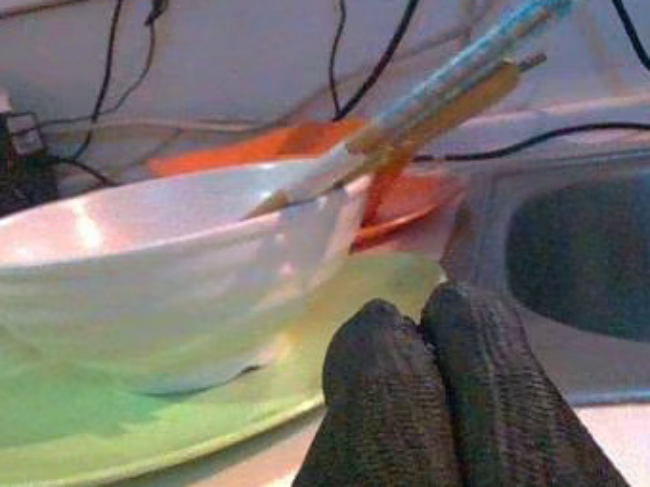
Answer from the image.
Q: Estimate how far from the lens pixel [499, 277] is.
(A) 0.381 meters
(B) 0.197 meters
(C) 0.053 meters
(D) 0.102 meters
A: A
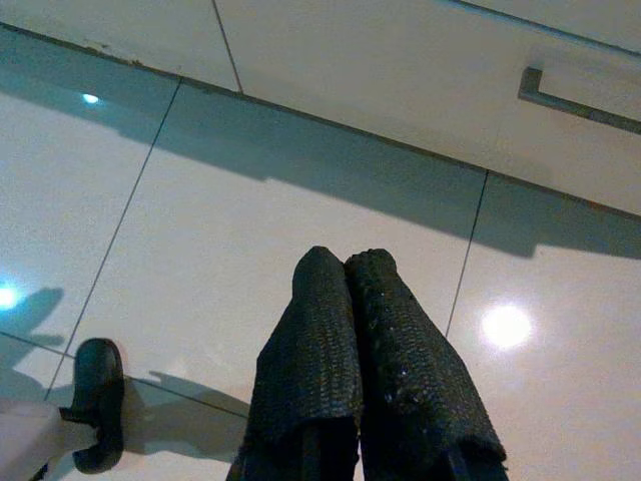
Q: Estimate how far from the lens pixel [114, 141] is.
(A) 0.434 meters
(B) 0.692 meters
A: B
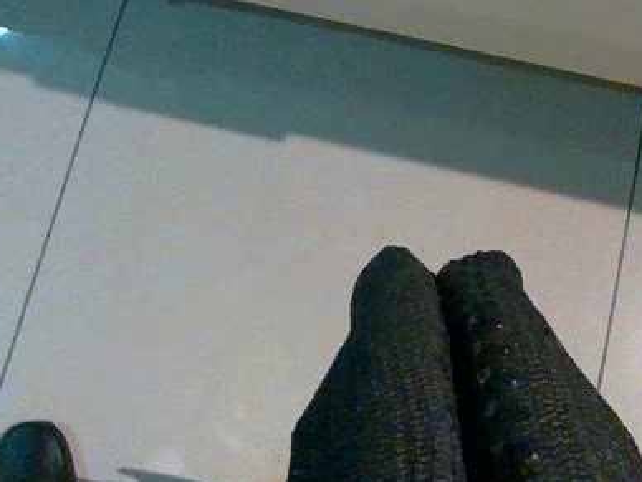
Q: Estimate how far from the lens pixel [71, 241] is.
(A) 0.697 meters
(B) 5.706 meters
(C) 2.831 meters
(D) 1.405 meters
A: A
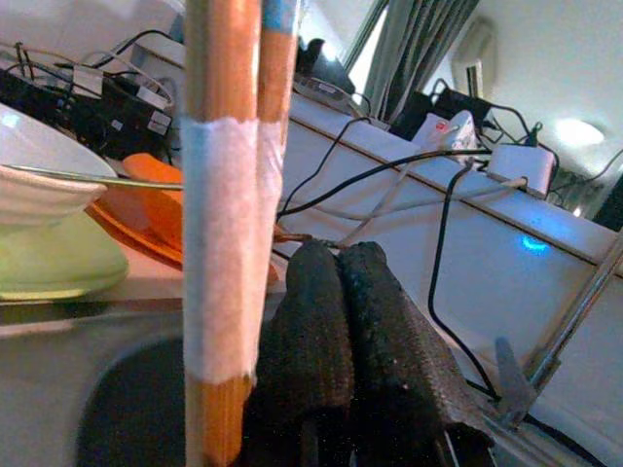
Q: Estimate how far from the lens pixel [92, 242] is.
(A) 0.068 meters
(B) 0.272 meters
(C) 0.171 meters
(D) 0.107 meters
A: B
